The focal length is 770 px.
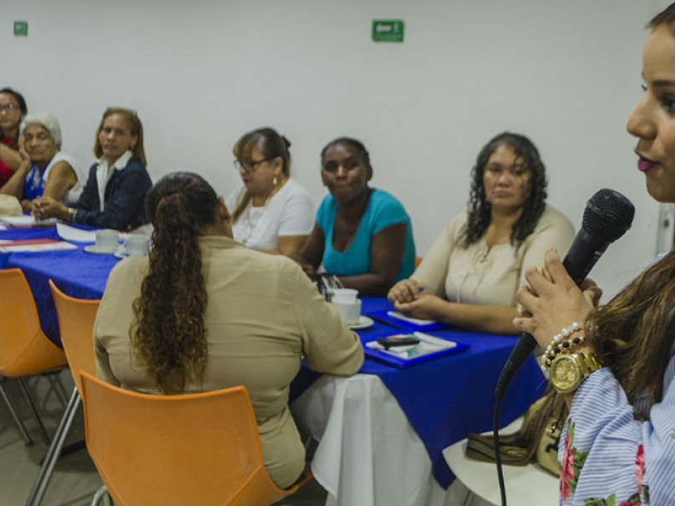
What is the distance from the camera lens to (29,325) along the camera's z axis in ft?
9.28

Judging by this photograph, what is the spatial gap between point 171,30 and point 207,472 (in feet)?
16.2

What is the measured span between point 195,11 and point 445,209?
8.81ft

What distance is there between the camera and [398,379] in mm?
1980

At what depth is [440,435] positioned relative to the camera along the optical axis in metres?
2.06

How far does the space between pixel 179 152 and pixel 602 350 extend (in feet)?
18.6

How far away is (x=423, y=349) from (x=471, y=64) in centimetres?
267

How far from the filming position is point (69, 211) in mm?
4233

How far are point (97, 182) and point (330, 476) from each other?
9.67 feet

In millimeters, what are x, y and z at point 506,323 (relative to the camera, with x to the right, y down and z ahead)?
(520, 216, 2345)

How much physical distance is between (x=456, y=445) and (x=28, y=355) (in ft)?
5.39

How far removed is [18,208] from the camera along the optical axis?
14.2ft

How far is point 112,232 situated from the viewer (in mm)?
3453

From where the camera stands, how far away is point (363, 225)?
333 cm

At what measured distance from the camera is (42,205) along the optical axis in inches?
163

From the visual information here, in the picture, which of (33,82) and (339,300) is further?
(33,82)

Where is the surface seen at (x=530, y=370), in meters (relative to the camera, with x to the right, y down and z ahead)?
(0.58, 0.36, 2.31)

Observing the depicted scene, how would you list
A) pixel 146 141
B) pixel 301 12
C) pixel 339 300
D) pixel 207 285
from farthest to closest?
pixel 146 141 → pixel 301 12 → pixel 339 300 → pixel 207 285

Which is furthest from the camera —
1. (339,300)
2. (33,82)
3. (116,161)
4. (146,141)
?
(33,82)

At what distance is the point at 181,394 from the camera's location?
6.27ft

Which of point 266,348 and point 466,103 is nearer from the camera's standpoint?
point 266,348

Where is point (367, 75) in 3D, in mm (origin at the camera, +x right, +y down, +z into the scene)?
(190, -1121, 4868)

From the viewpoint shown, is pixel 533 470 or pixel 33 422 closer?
pixel 533 470
